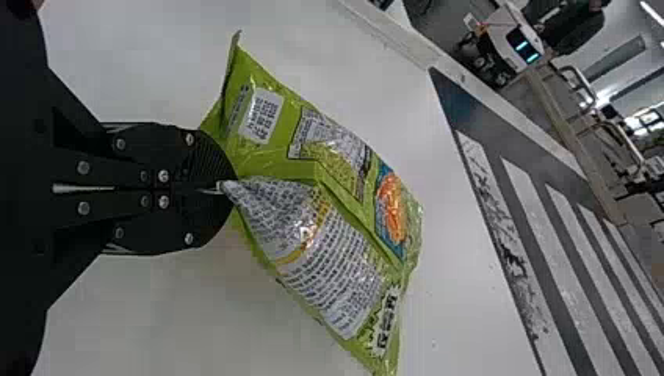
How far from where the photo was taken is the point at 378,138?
478mm

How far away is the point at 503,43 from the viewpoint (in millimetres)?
4029

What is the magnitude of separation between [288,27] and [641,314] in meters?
4.850

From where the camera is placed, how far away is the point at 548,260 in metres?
2.751

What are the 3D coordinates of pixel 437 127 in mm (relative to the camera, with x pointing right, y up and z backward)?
(186, 109, -631)

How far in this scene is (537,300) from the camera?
2.281 metres

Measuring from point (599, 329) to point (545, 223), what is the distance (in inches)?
36.78

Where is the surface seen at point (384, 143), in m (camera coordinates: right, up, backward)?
(0.067, 0.061, -0.482)

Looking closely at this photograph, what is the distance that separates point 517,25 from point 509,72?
1.988 feet

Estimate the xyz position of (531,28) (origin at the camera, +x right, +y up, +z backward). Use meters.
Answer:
(2.336, 1.897, -4.055)

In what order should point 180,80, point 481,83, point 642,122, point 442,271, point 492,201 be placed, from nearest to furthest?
point 180,80 → point 442,271 → point 492,201 → point 481,83 → point 642,122

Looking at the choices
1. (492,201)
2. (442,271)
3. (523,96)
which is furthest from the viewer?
(523,96)

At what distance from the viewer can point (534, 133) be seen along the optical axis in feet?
15.415

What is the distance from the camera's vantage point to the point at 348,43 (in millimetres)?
577

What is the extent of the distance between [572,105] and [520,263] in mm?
5931

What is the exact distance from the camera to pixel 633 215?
522.1cm

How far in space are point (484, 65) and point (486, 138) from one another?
154.1 cm

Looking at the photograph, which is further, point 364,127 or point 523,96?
point 523,96

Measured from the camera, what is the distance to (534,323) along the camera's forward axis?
6.856 feet

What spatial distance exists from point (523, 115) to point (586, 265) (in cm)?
240.9

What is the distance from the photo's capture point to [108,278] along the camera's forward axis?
0.657 feet

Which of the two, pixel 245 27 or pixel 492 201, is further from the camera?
pixel 492 201
